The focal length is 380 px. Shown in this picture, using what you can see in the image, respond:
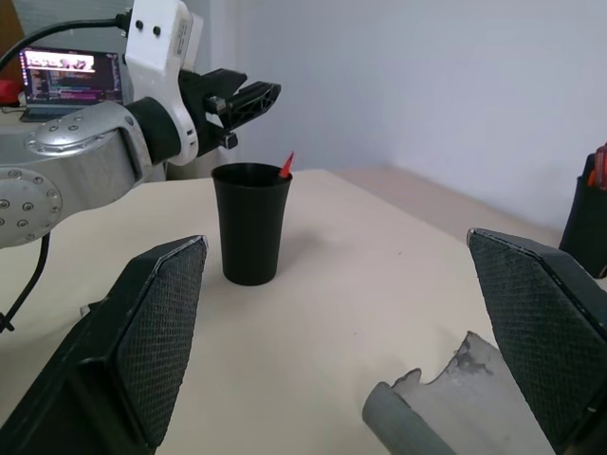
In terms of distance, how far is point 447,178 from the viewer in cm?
75.6

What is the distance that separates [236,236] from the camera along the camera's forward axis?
0.363m

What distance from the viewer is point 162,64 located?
0.808ft

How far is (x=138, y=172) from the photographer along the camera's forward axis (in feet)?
0.870

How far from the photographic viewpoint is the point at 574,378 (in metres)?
0.063

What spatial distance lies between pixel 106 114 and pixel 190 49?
0.073 meters

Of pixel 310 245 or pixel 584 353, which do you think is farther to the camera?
pixel 310 245

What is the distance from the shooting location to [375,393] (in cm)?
24.7

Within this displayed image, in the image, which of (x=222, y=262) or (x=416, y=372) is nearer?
(x=416, y=372)

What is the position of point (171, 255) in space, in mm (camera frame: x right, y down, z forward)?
(-28, 6, 81)

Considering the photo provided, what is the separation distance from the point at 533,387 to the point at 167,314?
74 millimetres

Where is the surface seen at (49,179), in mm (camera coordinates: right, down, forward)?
(-149, -28, 222)

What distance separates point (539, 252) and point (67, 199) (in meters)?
0.252

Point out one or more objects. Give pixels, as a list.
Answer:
- red marker (286, 164)

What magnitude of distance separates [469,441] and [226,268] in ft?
0.846

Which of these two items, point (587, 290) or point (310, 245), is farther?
point (310, 245)

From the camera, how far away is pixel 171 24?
0.772ft

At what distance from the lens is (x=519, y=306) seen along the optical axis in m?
0.078
